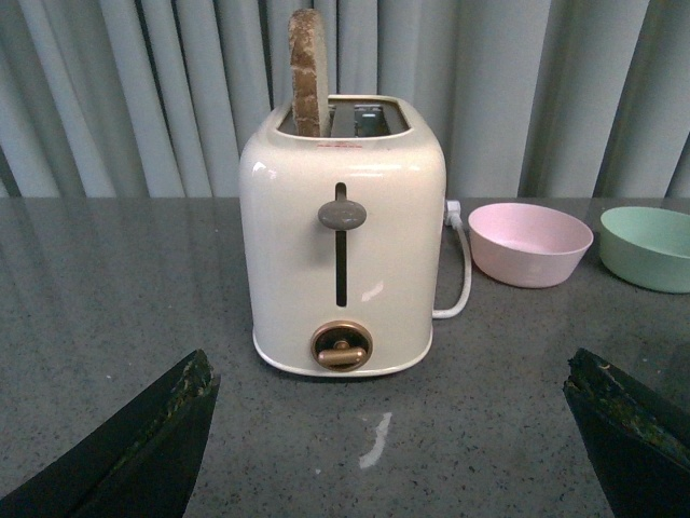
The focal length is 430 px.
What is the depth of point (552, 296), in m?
0.400
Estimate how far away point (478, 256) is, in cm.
42.8
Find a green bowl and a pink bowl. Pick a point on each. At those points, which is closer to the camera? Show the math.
Green bowl: pixel (660, 234), depth ≈ 47.2 cm
Pink bowl: pixel (507, 254), depth ≈ 39.3 cm
Compare the depths: 39.3 < 47.2
Closer to the camera: pink bowl
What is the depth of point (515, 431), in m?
0.268
